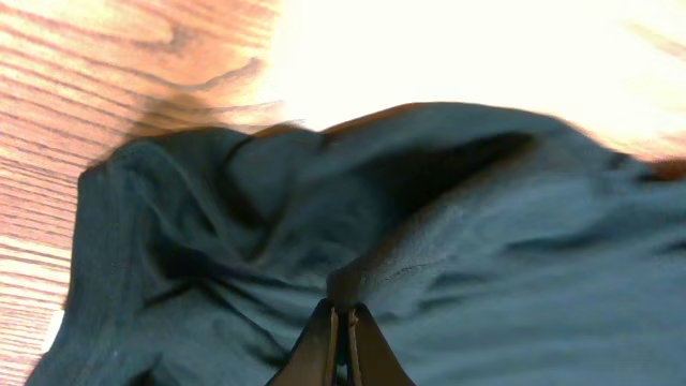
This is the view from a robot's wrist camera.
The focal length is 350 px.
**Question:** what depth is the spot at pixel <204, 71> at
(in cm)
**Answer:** approx. 16.2 centimetres

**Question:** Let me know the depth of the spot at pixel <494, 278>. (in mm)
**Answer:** approx. 218 millimetres

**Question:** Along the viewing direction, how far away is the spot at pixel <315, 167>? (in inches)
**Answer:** approx. 7.2 inches

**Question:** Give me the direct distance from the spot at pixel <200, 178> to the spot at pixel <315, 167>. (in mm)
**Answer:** approx. 56 millimetres

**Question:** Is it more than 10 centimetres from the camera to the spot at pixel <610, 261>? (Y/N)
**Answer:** Y

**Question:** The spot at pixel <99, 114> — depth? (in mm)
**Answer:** approx. 160 millimetres

